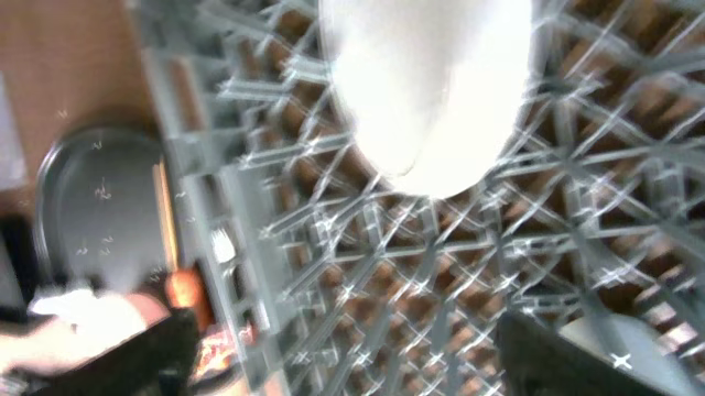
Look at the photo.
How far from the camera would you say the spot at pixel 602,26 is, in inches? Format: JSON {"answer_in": 9.2}
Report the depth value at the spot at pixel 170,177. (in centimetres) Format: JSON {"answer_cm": 40.3}
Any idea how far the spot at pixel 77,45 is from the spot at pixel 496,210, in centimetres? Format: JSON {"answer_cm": 49.2}
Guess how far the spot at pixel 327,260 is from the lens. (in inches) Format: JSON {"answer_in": 13.8}
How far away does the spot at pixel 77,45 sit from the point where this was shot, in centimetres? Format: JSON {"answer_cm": 41.5}
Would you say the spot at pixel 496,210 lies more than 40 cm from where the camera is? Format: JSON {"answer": false}
